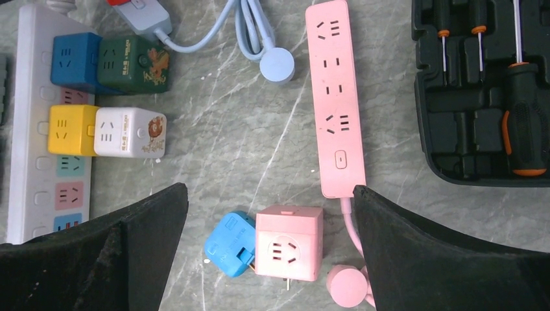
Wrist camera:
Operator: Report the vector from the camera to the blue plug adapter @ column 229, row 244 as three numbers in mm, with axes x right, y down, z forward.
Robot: (-57, 103, 320)
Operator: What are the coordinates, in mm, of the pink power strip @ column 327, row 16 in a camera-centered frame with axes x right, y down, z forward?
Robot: (49, -142, 288)
